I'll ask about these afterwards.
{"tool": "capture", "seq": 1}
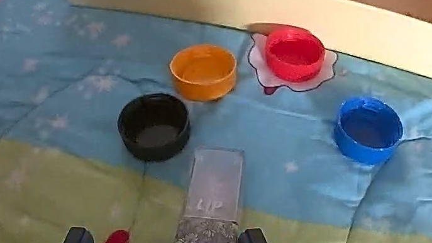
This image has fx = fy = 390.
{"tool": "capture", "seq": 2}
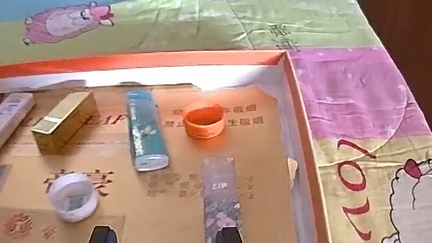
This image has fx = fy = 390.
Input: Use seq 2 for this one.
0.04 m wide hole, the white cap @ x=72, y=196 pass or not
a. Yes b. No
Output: a
